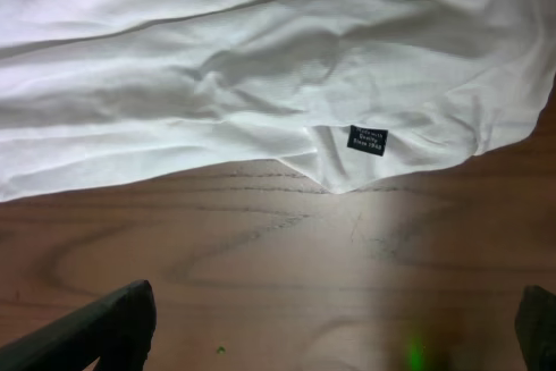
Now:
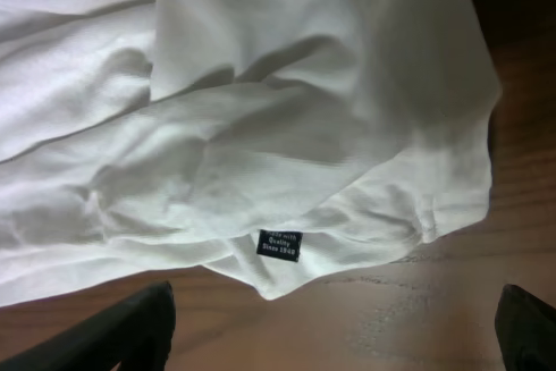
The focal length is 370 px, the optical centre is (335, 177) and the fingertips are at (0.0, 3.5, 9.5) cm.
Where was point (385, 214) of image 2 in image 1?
[464, 121]
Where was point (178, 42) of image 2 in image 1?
out of view
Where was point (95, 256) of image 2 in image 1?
[171, 144]
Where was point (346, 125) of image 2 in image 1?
[480, 32]
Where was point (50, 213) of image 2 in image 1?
[148, 92]
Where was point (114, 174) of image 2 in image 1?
[232, 59]
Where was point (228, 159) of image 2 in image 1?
[371, 49]
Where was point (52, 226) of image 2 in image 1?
[154, 103]
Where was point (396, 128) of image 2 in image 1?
[528, 35]
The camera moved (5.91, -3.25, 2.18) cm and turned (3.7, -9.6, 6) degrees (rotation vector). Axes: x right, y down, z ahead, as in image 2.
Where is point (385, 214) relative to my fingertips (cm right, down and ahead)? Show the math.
In image 1: (464, 121)
Lens distortion: small
Corrected for the turn = (464, 121) rotated by (-3.7, 9.6, -6) degrees = (531, 125)
Disparity in x = 531 − 385 = 146 px
Pixels from centre = 531 − 335 = 196 px
Depth = (focal length × move right − pixels from centre × move ahead) ÷ disparity = (370 × 5.91 − 196 × 2.18) ÷ 146 = (2186.7 − 427.28) ÷ 146 = 1759.42 ÷ 146 = 12.1 cm
Right of the camera = (x − centre x) × depth ÷ focal length = (385 − 335) × 12.1 ÷ 370 = 1.6 cm
Down from the camera = (y − centre y) × depth ÷ focal length = (214 − 177) × 12.1 ÷ 370 = 1.2 cm
Offset = (right, down, depth) − fingertips = (1.6, 1.2, 12.1) − (0.0, 3.5, 9.5) = (1.6, -2.3, 2.6) cm
Is that point where the fingertips would close? no
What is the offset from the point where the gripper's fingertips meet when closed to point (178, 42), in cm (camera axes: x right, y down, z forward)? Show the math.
In image 1: out of view, so can't triangulate
Depth by eye ≈ 10.6 cm
Right of the camera = (x − centre x) × depth ÷ focal length = (178 − 335) × 10.6 ÷ 370 = -4.5 cm
Down from the camera = (y − centre y) × depth ÷ focal length = (42 − 177) × 10.6 ÷ 370 = -3.9 cm
Offset = (right, down, depth) − fingertips = (-4.5, -3.9, 10.6) − (0.0, 3.5, 9.5) = (-4.5, -7.4, 1.1) cm
Is that point where the fingertips would close? no
